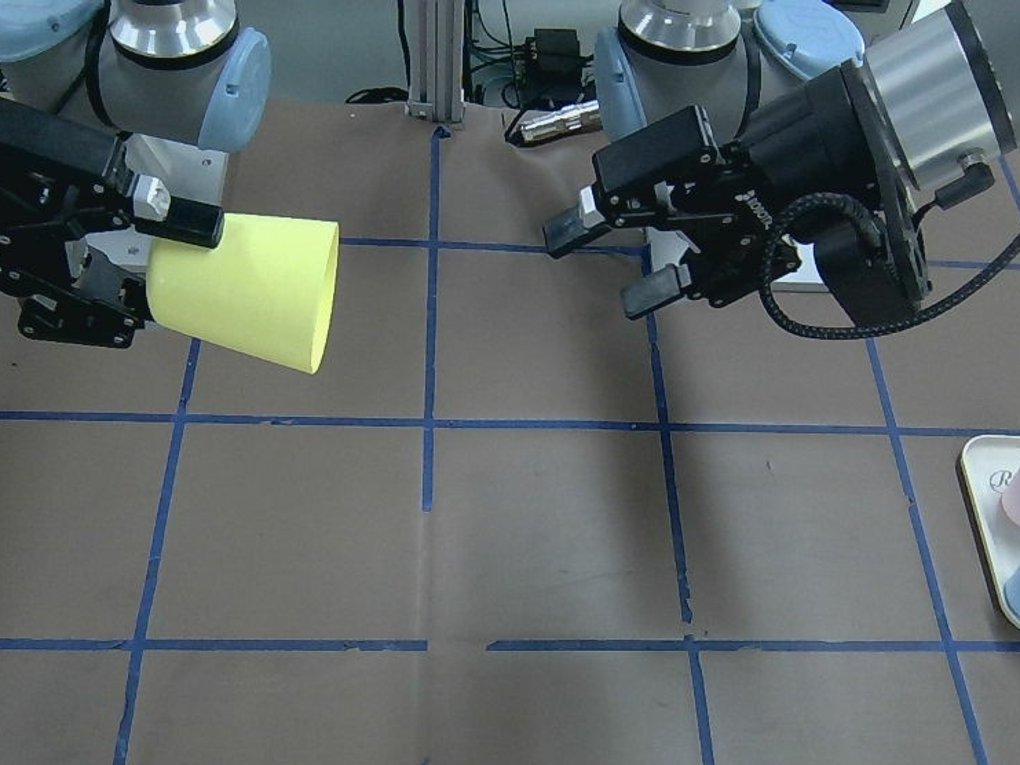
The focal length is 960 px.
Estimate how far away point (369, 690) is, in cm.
82.8
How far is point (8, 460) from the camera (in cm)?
92.7
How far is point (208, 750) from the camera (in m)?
0.800
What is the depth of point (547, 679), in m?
0.841
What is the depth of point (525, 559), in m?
0.902
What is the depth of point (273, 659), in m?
0.837
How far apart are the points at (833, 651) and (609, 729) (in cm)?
22.0
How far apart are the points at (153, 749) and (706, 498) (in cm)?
55.3
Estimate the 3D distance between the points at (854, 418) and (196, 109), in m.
0.717
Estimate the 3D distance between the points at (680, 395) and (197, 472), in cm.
49.5
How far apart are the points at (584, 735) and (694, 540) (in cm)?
22.2
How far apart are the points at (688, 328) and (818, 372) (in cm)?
14.6
